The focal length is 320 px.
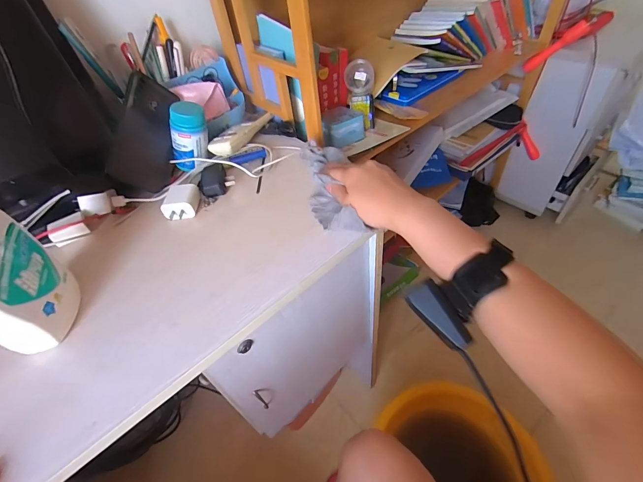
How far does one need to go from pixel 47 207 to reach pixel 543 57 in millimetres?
1232

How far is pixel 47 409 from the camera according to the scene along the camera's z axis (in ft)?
0.967

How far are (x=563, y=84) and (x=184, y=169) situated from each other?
1200mm

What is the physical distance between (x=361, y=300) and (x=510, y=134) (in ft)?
2.913

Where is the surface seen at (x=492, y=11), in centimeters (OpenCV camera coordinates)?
(42.8, -57.5, 81.0)

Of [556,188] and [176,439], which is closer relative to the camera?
[176,439]

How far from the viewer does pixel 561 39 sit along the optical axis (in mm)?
890

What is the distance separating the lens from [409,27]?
0.816 meters

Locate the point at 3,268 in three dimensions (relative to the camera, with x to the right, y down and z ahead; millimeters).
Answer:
(-277, 24, 282)

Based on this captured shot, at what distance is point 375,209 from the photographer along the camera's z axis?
14.38 inches

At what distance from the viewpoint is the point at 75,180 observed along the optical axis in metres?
0.457

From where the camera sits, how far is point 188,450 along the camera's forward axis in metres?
0.854

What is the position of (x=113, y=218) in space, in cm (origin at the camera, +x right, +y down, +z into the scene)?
(-29.6, -3.3, 46.1)

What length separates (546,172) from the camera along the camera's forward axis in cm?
115.5

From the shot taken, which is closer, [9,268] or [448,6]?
[9,268]

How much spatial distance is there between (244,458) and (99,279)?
0.700 m

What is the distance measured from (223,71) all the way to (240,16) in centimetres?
10.3

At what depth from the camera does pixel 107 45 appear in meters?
0.469

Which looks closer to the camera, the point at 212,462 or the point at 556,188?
the point at 212,462

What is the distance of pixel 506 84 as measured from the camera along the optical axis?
1.075 meters

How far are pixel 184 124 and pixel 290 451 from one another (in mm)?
823

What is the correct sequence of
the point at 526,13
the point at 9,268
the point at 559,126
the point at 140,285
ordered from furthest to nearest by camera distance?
the point at 559,126, the point at 526,13, the point at 140,285, the point at 9,268

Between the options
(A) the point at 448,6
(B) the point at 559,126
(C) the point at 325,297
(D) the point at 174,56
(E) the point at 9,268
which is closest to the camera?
(E) the point at 9,268
